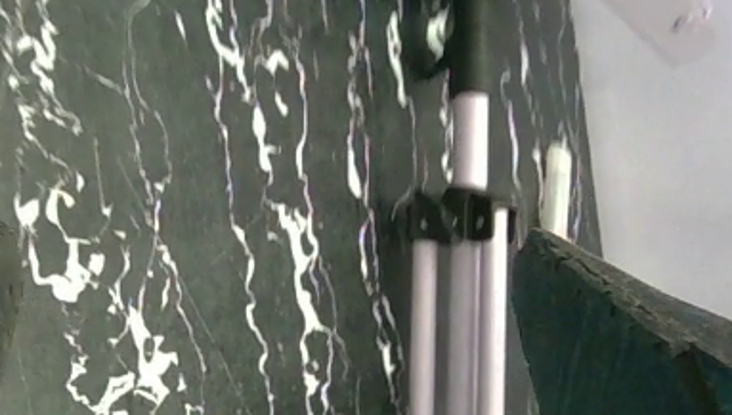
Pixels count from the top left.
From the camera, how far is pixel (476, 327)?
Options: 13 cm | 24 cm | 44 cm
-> 44 cm
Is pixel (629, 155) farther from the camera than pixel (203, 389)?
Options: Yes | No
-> Yes
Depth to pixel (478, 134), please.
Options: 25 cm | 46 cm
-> 46 cm
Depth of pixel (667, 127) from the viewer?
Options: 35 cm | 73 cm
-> 73 cm
